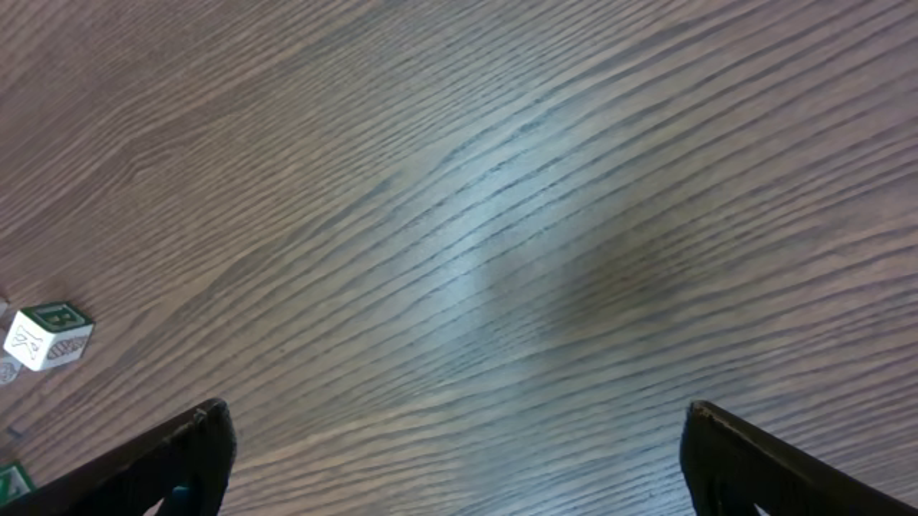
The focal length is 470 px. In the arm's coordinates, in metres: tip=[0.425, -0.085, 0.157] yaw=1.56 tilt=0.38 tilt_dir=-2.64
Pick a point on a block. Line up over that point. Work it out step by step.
Block: pixel (46, 341)
Spot straight below the gripper: (513, 290)
Gap right in the picture ≈ -0.291 m
Gap up in the picture ≈ -0.041 m
Picture right, in the arm's axes = (cos(yaw), sin(yaw)) = (cos(1.56), sin(1.56)) = (0.011, 1.000)
Picture up, in the arm's axes = (-sin(yaw), cos(yaw)) = (-1.000, 0.011)
Move = gap right × picture right + gap up × picture up = -0.291 × (0.011, 1.000) + (-0.041) × (-1.000, 0.011) = (0.038, -0.291) m
Goal = tip + move = (0.425, -0.085) + (0.038, -0.291) = (0.463, -0.376) m
Length of the move = √(0.038² + (-0.291)²) = 0.293 m
Already lined up (within 0.02 m)? 0.293 ≥ 0.02, so no
